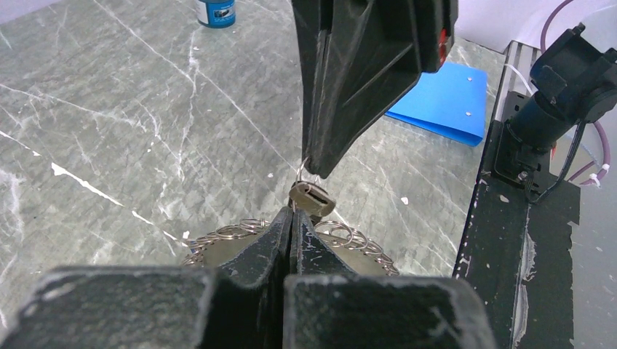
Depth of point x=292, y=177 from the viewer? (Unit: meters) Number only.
0.369
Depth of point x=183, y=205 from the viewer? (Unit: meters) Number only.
0.331
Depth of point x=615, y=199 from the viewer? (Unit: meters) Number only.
0.407
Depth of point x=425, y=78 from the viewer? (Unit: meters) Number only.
0.490
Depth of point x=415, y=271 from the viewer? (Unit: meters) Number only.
0.320
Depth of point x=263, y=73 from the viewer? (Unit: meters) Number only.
0.473
